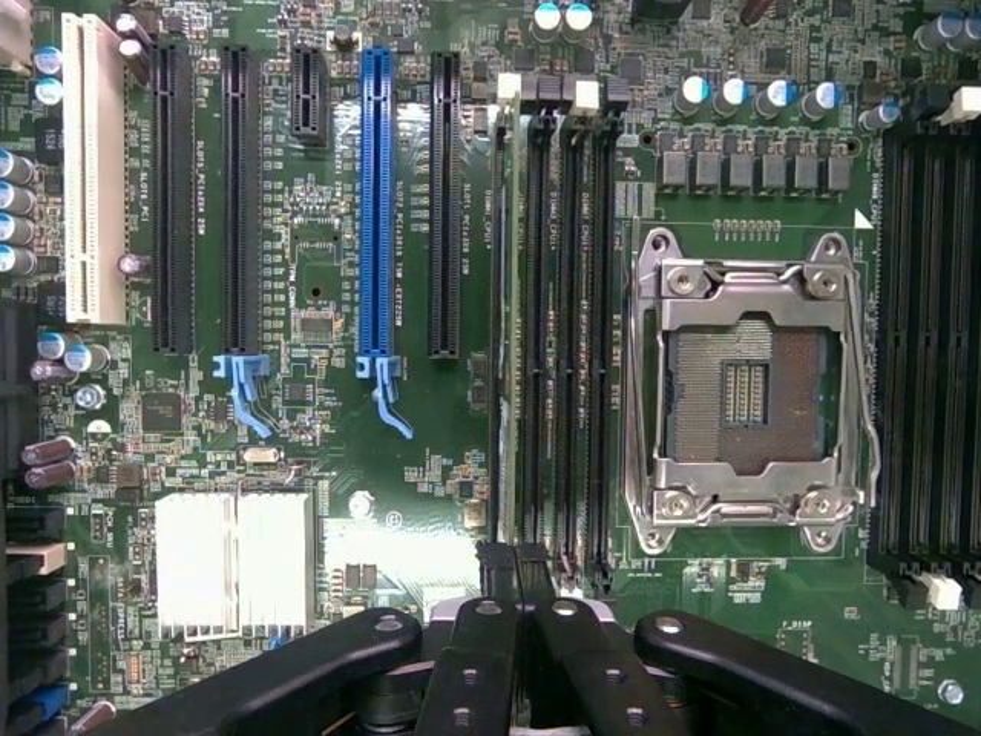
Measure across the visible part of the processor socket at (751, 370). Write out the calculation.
True size ~ 8.3 cm
Edge pixels: (751, 262), (751, 525)
Size in the image = 525 - 262 = 263 px
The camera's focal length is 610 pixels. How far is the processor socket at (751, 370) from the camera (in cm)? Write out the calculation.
Distance = focal length * true size / size in the image = 610 * 8.3 / 263 = 19.3 cm
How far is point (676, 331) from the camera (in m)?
0.188
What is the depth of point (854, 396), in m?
0.193
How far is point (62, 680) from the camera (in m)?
0.187
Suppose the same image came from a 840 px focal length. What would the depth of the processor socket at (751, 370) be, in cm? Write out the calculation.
Distance = focal length * true size / size in the image = 840 * 8.3 / 263 = 26.5 cm
